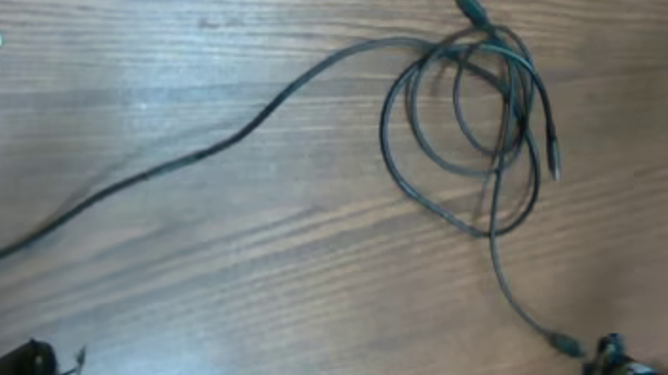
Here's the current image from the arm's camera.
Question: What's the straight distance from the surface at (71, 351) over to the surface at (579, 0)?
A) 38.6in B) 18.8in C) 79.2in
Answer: B)

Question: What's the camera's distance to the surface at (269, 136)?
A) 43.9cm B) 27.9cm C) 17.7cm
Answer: A)

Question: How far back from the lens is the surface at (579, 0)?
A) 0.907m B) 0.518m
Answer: B)

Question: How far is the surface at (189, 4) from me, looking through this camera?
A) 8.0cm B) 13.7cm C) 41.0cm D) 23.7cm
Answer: C)

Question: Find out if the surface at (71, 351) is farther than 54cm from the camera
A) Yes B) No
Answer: B)

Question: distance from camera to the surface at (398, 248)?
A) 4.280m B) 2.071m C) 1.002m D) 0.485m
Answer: D)

